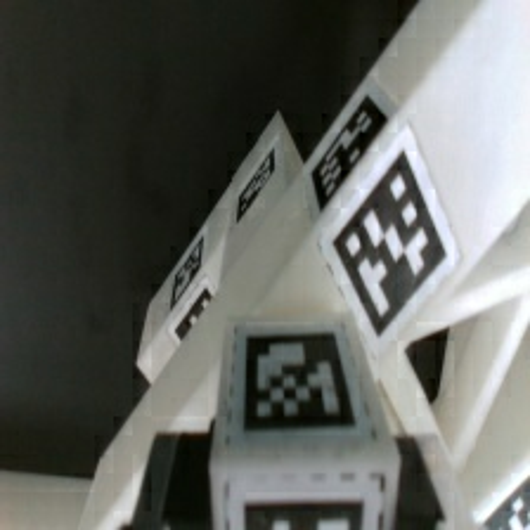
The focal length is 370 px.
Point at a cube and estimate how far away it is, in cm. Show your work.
Pixel: (301, 438)
Endpoints: (216, 425), (386, 425)
Size in pixels = 386 - 216 = 170 px
Physical size ~ 3.0 cm
Depth = focal length * physical size / size in pixels = 370 * 3.0 / 170 = 6.5 cm
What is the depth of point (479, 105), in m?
0.09
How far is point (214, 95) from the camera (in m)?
0.18
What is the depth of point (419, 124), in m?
0.09
